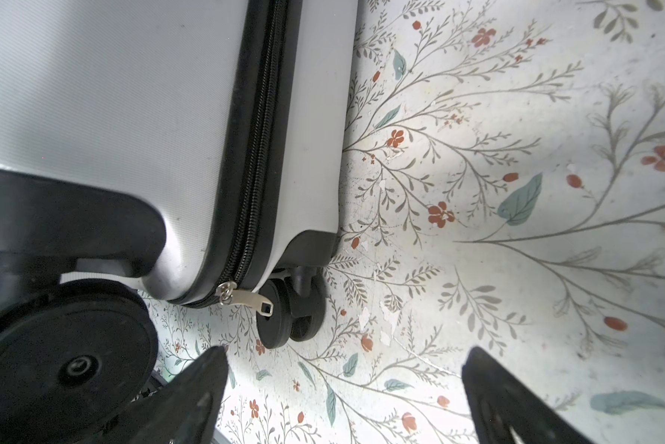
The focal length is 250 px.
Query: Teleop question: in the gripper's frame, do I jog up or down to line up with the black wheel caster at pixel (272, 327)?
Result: down
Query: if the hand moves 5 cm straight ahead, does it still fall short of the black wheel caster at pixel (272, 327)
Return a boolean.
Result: true
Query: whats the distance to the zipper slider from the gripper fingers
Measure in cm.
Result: 9 cm
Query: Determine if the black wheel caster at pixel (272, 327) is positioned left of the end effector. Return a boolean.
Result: true
